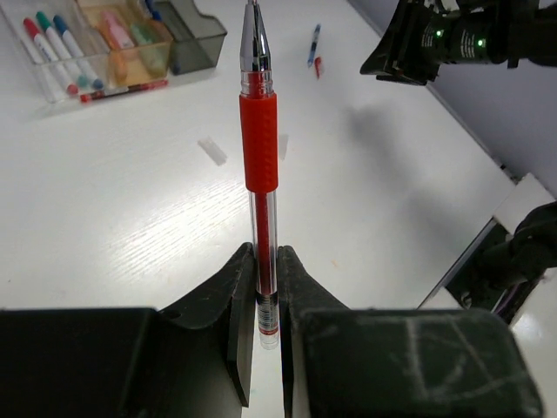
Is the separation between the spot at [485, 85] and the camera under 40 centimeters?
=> no
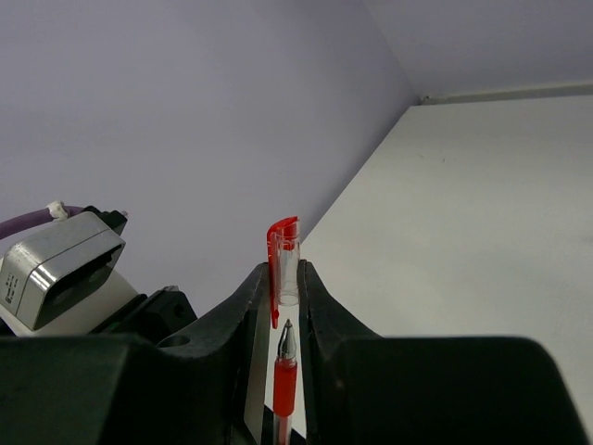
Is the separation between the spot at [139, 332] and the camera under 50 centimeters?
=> yes
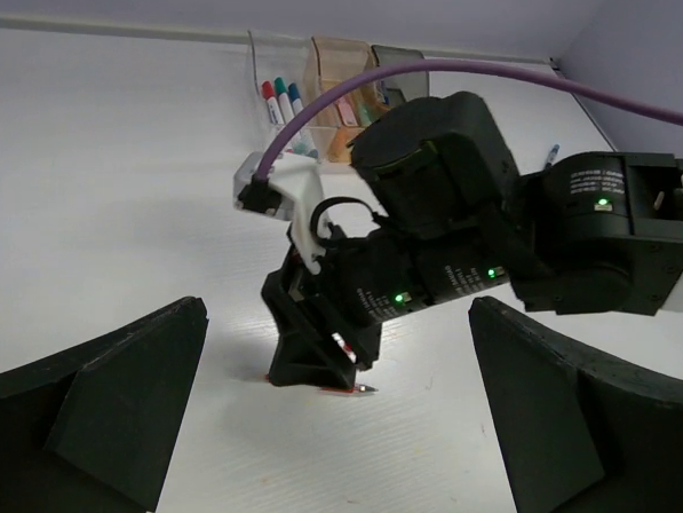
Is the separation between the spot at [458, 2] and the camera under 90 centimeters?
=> yes
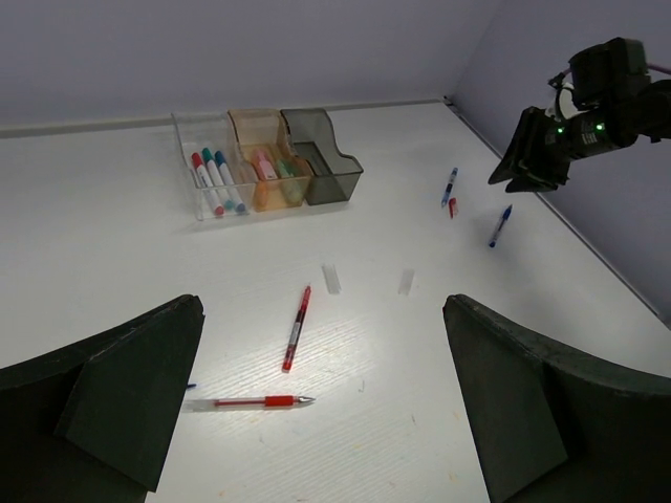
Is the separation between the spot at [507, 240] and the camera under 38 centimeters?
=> no
